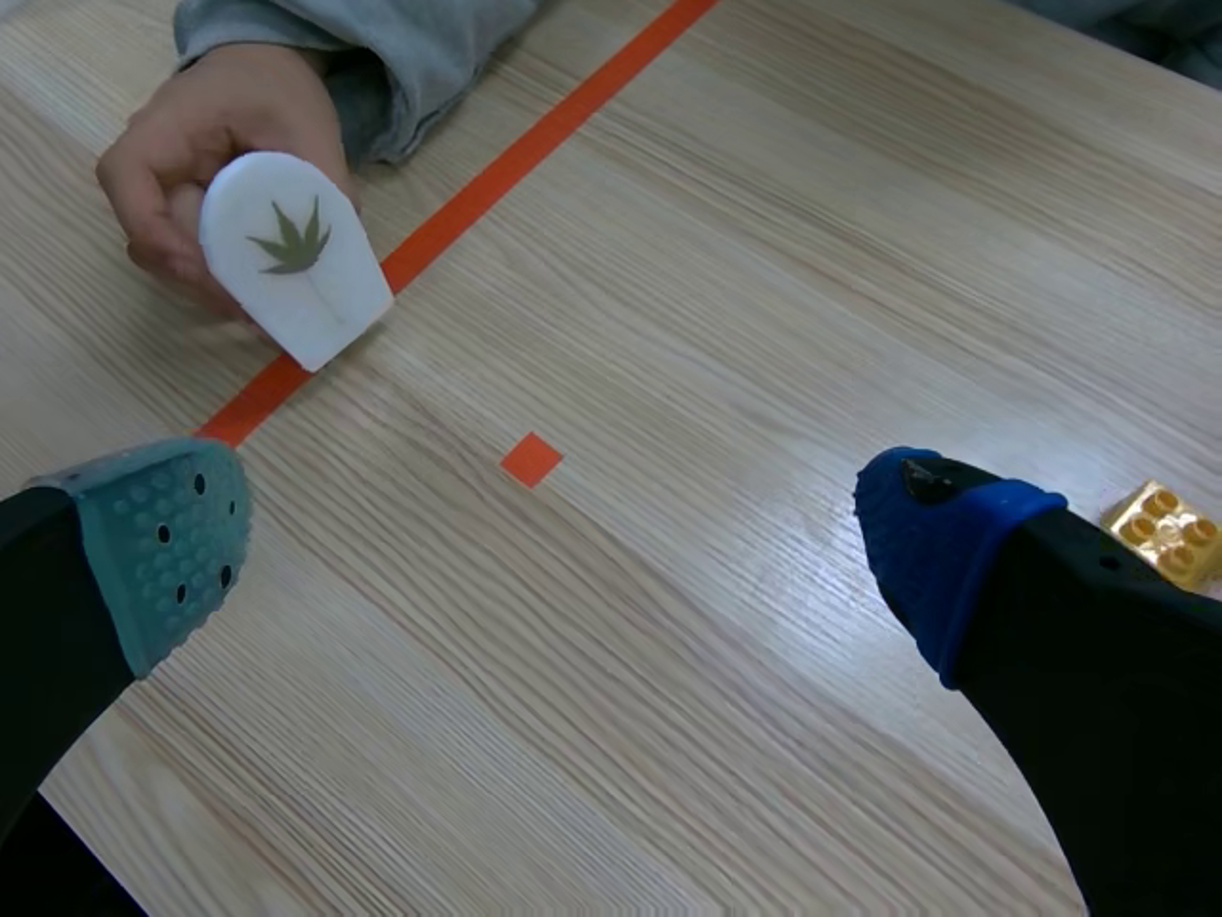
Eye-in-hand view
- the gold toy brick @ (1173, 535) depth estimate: 30 cm
